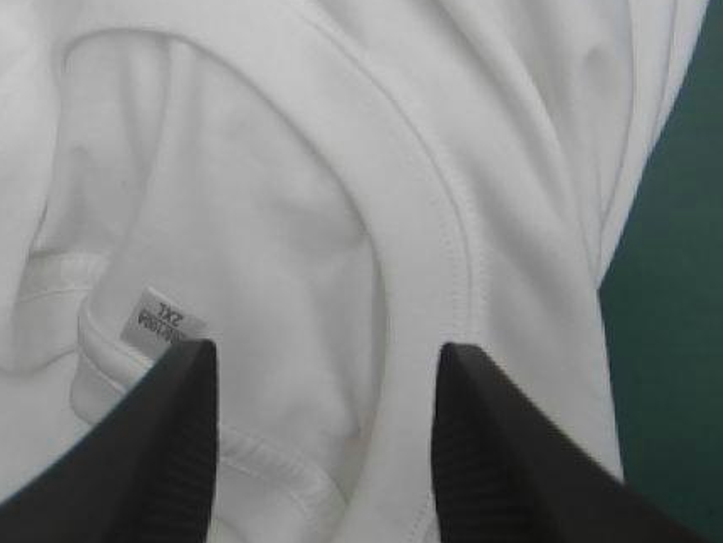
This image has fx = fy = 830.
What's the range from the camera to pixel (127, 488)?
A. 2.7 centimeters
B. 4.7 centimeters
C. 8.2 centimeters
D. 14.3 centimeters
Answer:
C
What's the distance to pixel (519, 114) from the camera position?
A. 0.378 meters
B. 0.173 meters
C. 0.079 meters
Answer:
B
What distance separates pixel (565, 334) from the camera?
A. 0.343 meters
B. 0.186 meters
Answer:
B
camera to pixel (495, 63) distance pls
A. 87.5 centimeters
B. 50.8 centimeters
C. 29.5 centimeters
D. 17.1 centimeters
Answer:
D
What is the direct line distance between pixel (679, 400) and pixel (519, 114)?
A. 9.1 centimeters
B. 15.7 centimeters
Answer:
A
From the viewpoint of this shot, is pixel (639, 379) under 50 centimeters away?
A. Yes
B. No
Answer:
A
